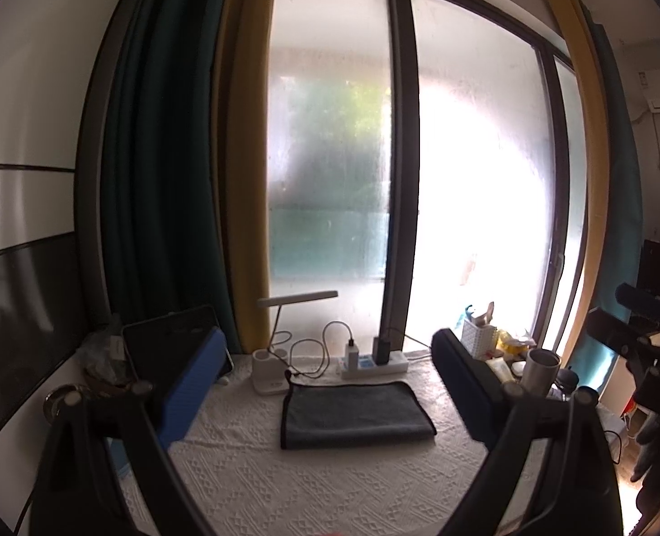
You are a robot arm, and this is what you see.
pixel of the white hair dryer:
Not in view
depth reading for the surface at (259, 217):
0.598 m
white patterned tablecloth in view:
Yes
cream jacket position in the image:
No cream jacket visible
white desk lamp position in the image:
(278, 349)
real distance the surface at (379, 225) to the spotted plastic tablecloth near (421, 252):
No spotted plastic tablecloth in view
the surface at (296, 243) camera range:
0.808 m
